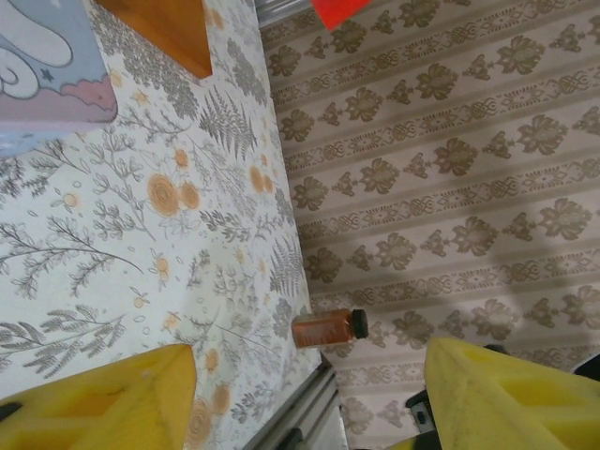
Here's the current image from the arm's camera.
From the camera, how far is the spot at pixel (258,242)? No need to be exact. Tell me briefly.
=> That's 50 cm.
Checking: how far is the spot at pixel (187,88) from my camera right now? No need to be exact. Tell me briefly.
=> Looks like 41 cm.
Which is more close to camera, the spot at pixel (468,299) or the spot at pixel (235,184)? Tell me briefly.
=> Going with the spot at pixel (235,184).
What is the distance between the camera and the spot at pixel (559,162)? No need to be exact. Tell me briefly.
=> I'd say 59 cm.
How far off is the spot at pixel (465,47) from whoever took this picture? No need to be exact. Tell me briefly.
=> Depth: 64 cm.
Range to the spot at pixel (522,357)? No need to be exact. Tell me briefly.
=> That's 59 cm.
